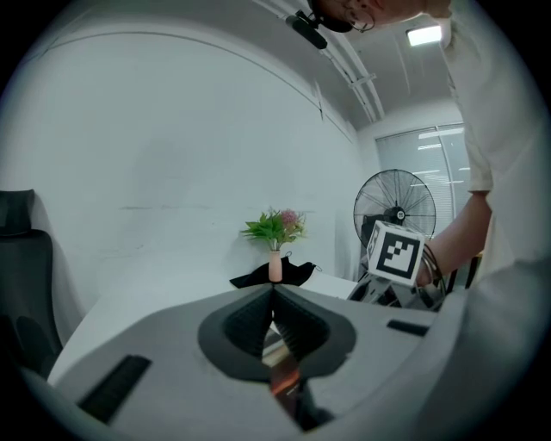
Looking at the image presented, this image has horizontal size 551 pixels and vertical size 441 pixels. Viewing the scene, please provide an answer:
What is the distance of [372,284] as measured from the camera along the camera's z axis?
16.5cm

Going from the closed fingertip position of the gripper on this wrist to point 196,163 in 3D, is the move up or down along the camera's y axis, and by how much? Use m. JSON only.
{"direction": "up", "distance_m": 0.280}

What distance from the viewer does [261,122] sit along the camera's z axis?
0.632 meters

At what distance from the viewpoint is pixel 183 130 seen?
1.294 ft

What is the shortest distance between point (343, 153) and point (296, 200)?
3.630 ft

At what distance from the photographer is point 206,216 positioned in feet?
1.535

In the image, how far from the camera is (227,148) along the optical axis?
20.40 inches

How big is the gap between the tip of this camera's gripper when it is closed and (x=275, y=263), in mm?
443

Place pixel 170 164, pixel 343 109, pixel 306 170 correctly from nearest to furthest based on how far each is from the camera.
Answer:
pixel 170 164 → pixel 306 170 → pixel 343 109

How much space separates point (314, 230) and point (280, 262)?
0.472m

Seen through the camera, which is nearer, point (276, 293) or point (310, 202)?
point (276, 293)

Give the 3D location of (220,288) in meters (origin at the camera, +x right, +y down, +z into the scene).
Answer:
(-0.233, 0.289, 0.489)

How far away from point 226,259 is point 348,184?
1.496 meters

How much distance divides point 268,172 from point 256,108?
0.404 metres

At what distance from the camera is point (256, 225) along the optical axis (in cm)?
48.4

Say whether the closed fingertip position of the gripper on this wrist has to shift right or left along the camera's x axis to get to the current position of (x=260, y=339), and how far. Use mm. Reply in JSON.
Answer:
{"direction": "left", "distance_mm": 20}

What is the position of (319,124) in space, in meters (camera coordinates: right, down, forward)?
(0.423, -0.930, 1.046)

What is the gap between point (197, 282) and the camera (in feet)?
1.423

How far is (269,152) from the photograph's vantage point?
663mm

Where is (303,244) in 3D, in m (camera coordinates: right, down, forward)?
(0.182, 0.154, 0.836)

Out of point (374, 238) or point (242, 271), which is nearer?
point (374, 238)

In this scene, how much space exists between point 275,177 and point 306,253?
1.756 ft

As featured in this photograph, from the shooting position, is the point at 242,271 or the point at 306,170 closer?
the point at 242,271

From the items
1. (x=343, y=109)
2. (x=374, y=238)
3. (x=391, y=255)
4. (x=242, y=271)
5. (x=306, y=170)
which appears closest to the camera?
(x=391, y=255)

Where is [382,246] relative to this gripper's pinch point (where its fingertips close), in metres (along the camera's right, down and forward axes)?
(0.131, -0.020, 0.030)

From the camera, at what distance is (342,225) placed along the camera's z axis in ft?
4.076

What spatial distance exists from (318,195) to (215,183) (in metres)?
0.734
